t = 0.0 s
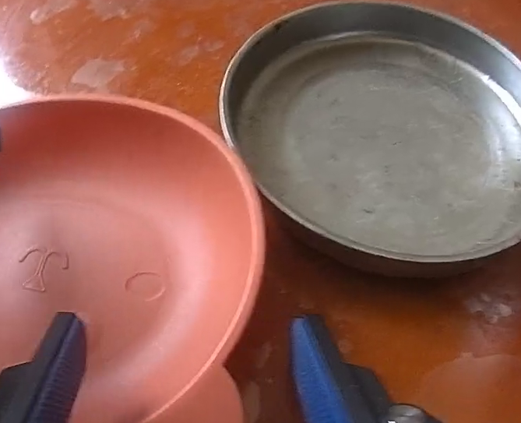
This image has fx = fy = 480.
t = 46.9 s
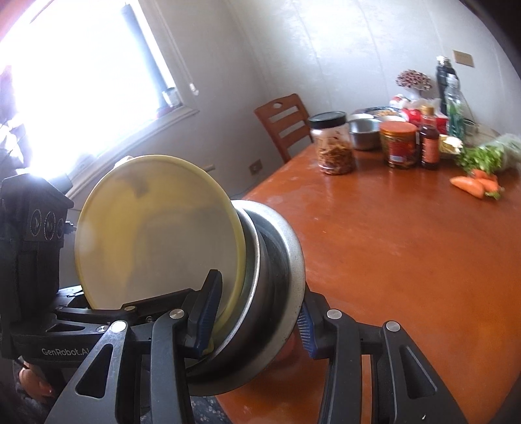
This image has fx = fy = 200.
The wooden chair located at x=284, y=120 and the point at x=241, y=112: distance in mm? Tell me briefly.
About 298 mm.
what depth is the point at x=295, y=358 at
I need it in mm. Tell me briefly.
Depth: 185 mm.
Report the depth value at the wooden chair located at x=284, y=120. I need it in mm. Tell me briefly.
It's roughly 1129 mm from the lens.
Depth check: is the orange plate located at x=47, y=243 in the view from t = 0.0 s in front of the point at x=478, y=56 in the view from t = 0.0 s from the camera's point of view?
yes
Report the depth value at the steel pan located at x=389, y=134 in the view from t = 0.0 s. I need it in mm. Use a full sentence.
The camera is 190 mm from the steel pan located at x=389, y=134 in the view from t = 0.0 s.
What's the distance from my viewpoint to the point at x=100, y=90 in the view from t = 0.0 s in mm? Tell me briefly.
Depth: 213 mm.
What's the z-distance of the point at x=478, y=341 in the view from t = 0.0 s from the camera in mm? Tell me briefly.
That's 143 mm.
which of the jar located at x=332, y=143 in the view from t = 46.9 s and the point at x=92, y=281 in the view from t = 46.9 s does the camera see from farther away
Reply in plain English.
The jar located at x=332, y=143 in the view from t = 46.9 s.
